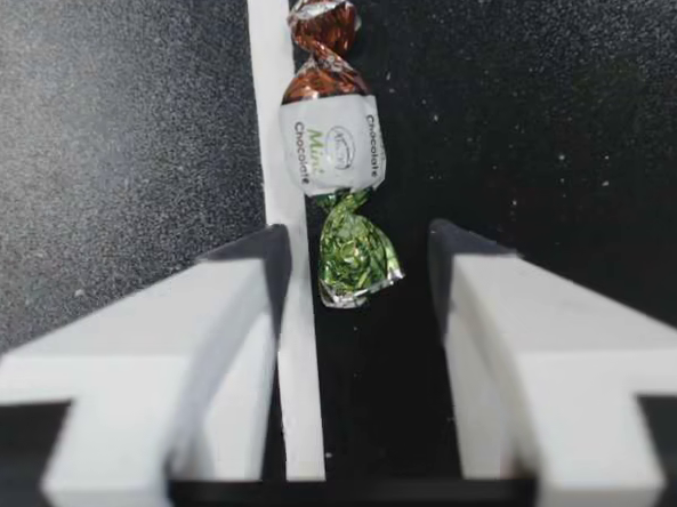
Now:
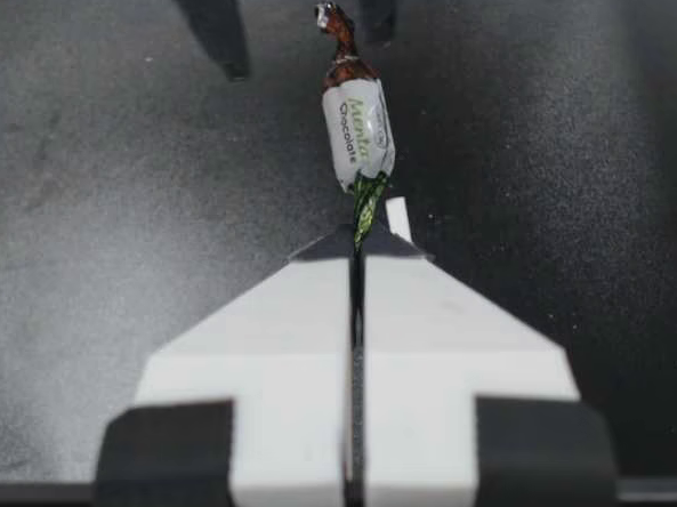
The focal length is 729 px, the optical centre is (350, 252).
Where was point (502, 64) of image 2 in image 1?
out of view
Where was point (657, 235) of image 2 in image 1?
out of view
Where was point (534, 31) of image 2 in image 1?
out of view
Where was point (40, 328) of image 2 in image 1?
out of view
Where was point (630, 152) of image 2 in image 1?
out of view
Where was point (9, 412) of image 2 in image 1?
out of view
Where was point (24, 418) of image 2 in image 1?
out of view
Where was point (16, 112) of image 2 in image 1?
out of view
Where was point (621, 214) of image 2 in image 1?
out of view
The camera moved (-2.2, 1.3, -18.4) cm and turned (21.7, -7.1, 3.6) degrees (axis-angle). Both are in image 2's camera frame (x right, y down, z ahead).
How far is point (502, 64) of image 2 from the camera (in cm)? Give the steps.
In image 1: out of view, so can't triangulate
Depth: about 37.6 cm
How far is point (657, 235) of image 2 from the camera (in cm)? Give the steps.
In image 1: out of view, so can't triangulate
Depth: about 34.0 cm
